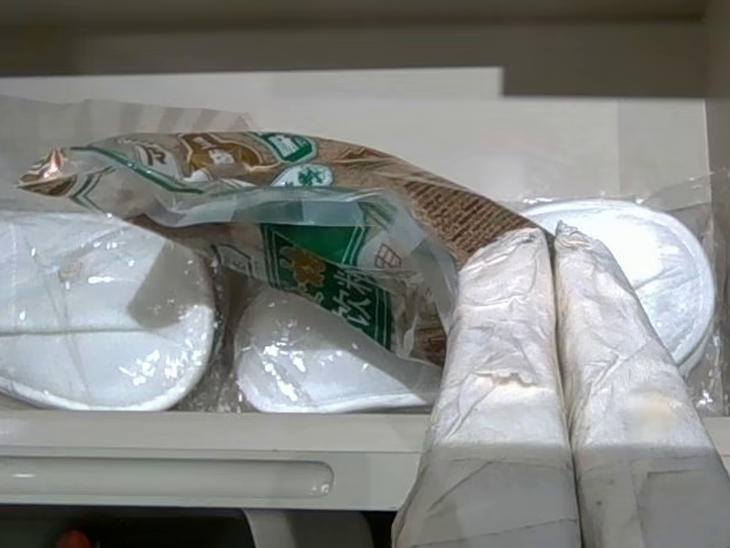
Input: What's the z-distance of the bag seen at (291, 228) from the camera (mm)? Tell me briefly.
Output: Roughly 289 mm from the viewpoint.
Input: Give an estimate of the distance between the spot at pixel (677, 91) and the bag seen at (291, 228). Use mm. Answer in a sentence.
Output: I'd say 289 mm.
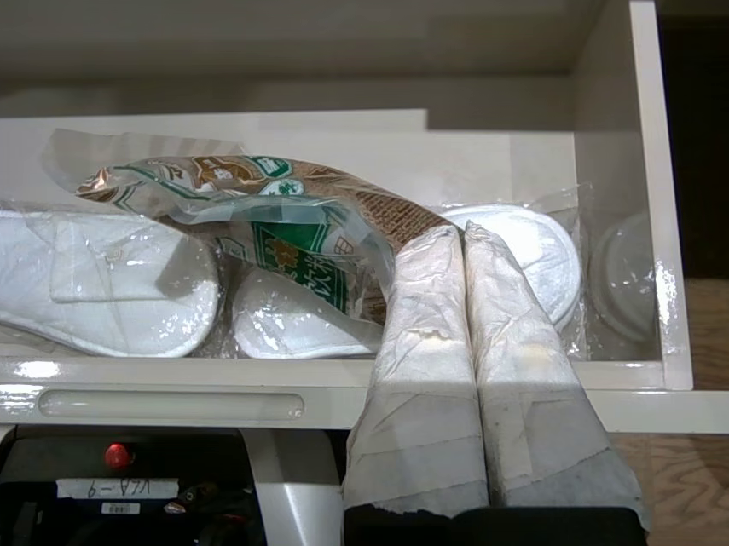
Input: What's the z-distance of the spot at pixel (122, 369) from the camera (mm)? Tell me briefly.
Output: Roughly 297 mm from the viewpoint.
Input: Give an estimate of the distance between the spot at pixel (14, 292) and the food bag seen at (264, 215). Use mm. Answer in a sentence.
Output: I'd say 284 mm.
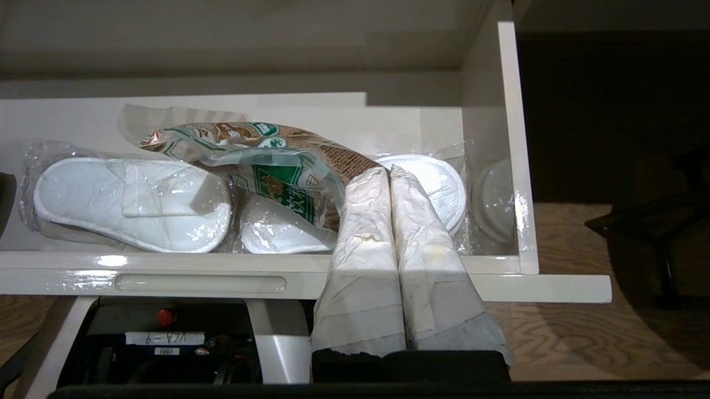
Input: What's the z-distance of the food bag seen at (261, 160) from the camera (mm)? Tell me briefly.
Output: Roughly 276 mm from the viewpoint.
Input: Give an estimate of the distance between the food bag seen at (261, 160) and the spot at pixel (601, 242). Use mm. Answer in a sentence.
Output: I'd say 847 mm.
